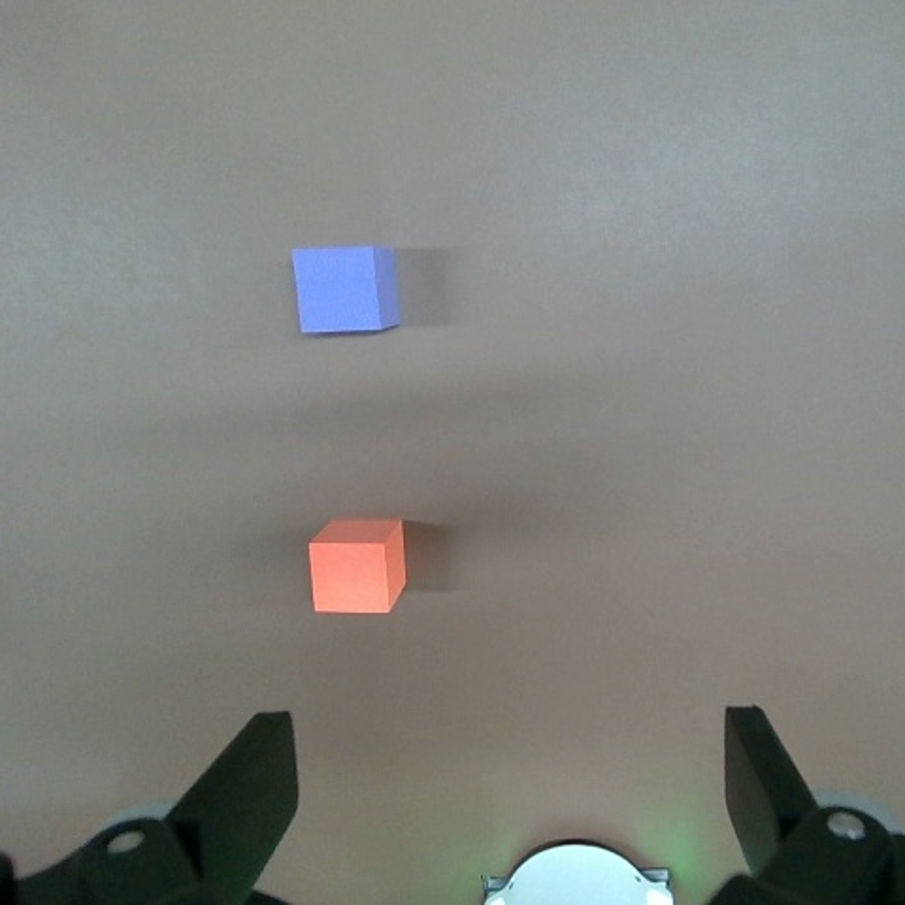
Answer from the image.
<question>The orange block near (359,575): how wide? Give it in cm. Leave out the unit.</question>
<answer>7.4</answer>
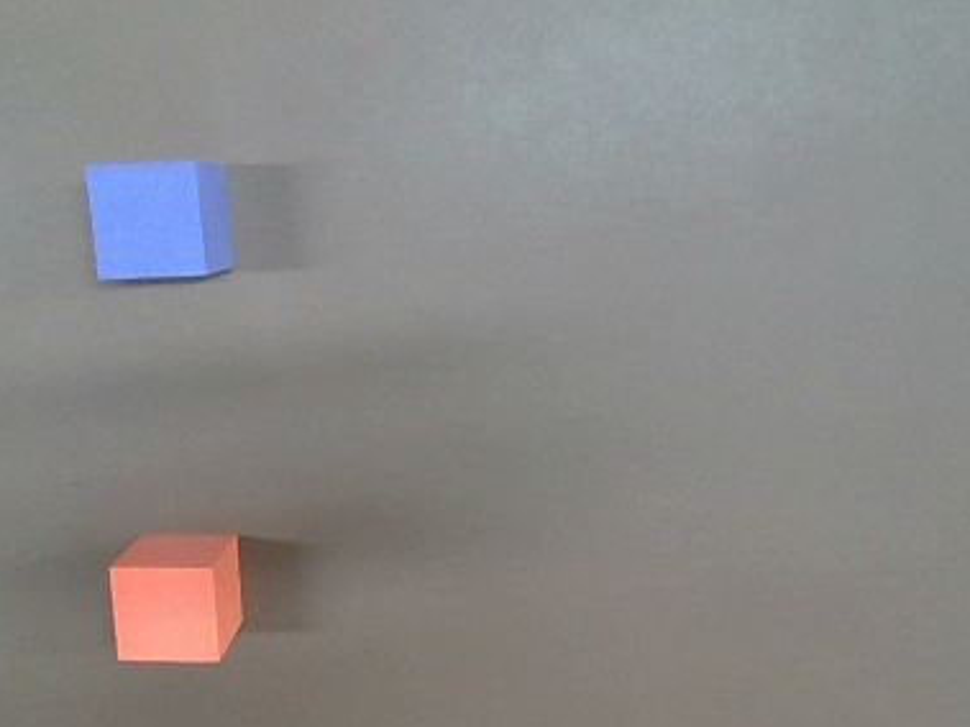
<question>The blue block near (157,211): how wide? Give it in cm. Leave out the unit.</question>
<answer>7.3</answer>
